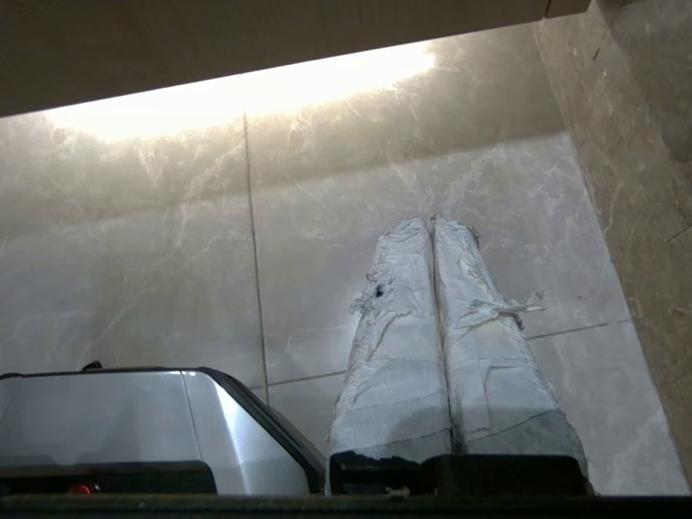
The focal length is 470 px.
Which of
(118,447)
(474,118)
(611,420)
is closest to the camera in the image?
(118,447)

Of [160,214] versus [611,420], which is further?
[160,214]

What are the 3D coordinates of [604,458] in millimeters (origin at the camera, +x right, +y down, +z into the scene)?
(360, 277, 610)

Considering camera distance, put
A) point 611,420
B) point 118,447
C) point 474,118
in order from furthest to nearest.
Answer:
point 474,118
point 611,420
point 118,447

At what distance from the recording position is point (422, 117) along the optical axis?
809 mm

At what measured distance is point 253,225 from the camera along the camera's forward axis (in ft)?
2.559

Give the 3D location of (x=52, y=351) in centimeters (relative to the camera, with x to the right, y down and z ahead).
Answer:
(-45.7, 14.3, 76.3)

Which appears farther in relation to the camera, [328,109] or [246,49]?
[328,109]

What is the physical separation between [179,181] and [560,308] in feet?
2.174

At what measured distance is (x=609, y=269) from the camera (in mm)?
688

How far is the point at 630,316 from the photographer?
66.0 cm

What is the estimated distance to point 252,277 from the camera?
754 millimetres

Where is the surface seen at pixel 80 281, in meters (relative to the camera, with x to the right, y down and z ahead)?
(-0.430, 0.035, 0.793)

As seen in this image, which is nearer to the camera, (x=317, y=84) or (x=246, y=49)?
(x=246, y=49)

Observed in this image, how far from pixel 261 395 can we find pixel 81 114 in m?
0.626

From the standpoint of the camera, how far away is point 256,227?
778mm

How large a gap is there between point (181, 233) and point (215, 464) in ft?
1.420

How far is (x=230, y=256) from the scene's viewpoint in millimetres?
769

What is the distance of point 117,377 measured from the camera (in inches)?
19.86

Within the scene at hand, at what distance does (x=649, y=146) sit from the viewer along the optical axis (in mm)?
539

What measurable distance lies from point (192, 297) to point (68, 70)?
35.0 cm

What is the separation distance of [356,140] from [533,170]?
0.306 metres

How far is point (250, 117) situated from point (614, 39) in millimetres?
589
